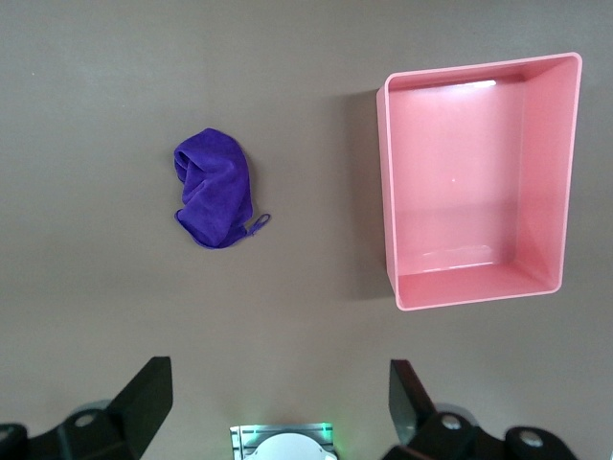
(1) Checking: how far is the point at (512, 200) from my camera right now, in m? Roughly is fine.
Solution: 0.59
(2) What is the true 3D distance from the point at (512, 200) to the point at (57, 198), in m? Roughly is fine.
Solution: 0.72
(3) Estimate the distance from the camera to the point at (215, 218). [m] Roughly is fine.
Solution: 0.54
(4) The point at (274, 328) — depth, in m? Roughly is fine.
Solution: 0.65
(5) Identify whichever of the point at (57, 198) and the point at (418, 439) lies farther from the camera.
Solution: point at (57, 198)
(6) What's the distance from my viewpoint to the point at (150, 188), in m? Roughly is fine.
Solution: 0.58
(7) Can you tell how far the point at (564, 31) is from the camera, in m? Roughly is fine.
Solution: 0.52
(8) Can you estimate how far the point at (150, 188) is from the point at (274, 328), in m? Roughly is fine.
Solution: 0.31
